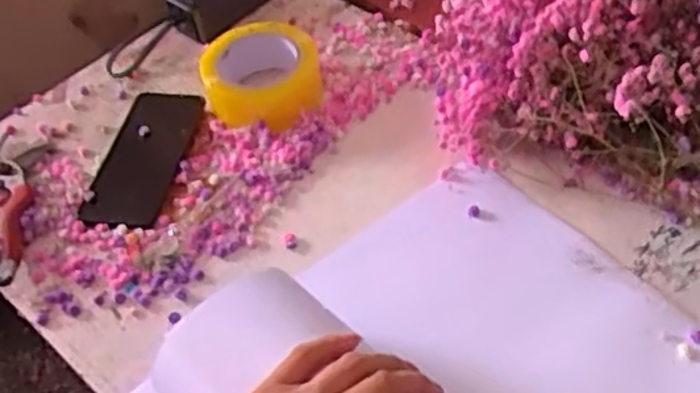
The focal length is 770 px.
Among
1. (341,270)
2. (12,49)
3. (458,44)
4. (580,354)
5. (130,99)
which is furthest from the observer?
(12,49)

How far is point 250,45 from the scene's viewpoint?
78.4cm

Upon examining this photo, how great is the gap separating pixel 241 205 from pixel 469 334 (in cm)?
25.1

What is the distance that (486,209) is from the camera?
66.5 cm

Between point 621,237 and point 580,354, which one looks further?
point 621,237

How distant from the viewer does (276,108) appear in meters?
0.752

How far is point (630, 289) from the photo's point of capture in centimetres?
58.9

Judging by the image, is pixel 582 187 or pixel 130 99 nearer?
pixel 582 187

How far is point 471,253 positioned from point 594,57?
20.2 centimetres

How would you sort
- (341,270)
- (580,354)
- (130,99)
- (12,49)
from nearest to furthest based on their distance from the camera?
(580,354)
(341,270)
(130,99)
(12,49)

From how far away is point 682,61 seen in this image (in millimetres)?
611

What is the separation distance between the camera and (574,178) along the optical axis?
0.674m

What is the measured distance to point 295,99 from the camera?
2.466ft

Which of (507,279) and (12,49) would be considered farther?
(12,49)

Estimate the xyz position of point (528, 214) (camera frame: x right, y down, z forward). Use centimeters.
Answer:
(15.5, 1.6, 66.1)

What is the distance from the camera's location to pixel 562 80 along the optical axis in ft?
2.220

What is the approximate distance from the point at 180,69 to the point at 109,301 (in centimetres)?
31.2

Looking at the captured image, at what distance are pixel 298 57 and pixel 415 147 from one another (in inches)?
6.41

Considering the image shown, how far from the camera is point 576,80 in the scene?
66.0 cm

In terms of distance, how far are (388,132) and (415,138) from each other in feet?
0.095

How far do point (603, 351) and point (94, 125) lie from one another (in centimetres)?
55.1

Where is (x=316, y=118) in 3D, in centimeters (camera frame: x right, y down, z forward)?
(-3.3, -7.7, 75.4)

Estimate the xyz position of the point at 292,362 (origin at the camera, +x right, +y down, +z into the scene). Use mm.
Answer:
(-34, 100, 462)
